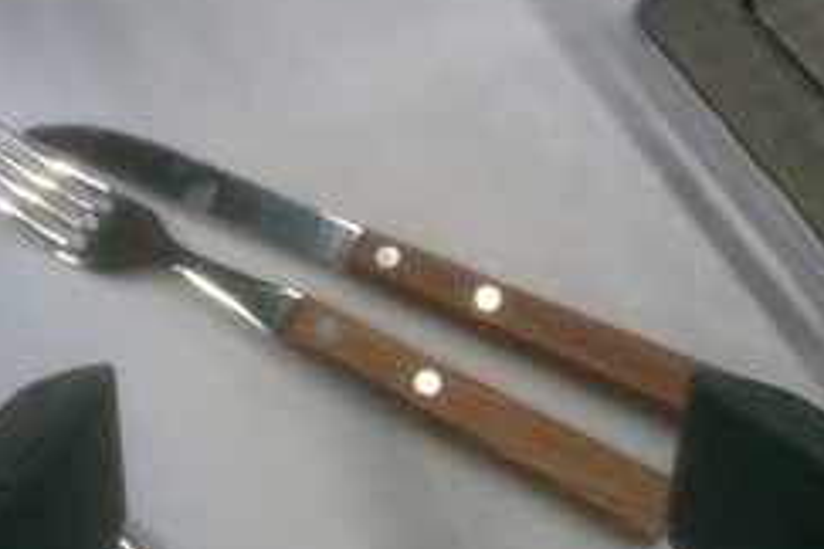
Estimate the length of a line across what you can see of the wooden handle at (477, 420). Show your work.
True span ≈ 1.4 cm
Edge pixels: (465, 443), (494, 390)
Span in pixels = √((494 − 465)² + (443 − 390)²) = 60 px
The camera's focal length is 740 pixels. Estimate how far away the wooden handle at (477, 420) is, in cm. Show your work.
Distance from the camera = focal length × true span / span in pixels = 740 × 1.4 / 60 = 17.3 cm
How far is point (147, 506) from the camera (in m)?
0.180
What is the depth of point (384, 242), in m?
0.190
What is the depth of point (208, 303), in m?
0.197
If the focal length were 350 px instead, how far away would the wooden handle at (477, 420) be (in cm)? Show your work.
Distance from the camera = focal length × true span / span in pixels = 350 × 1.4 / 60 = 8.2 cm
